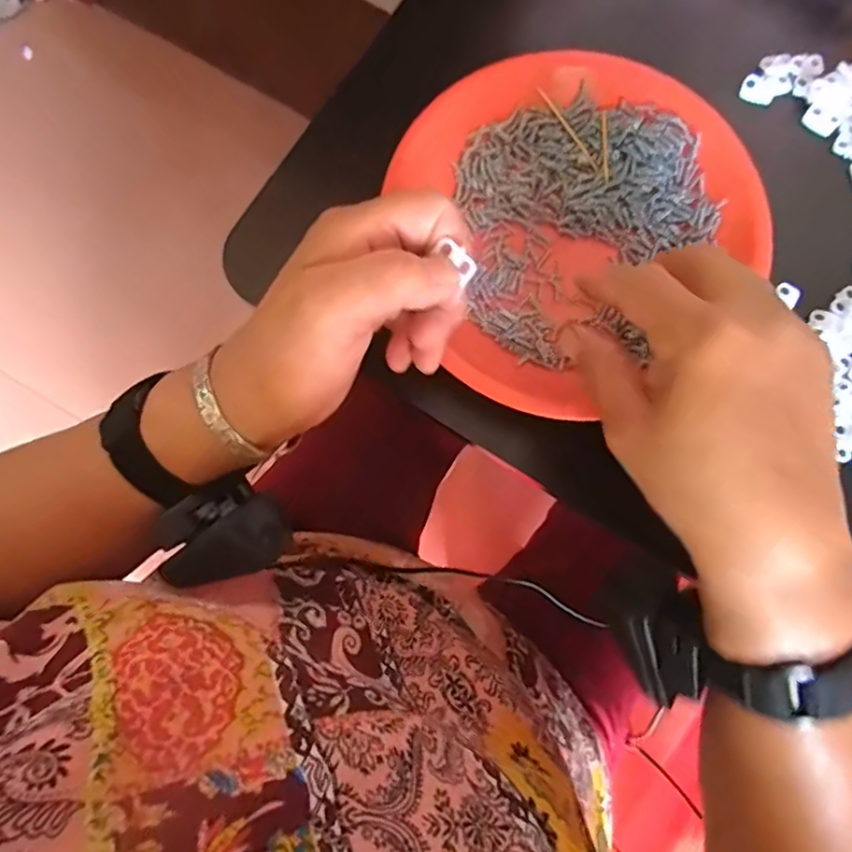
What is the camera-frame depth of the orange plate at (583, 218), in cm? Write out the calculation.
Edges: (383, 191), (764, 191)
Real size parallel to the image plane ≈ 20.2 cm
Apparent size = 764 - 383 = 381 px
Focal length ≈ 600 px
Depth = focal length × real size / apparent size = 600 × 20.2 / 381 = 31.8 cm
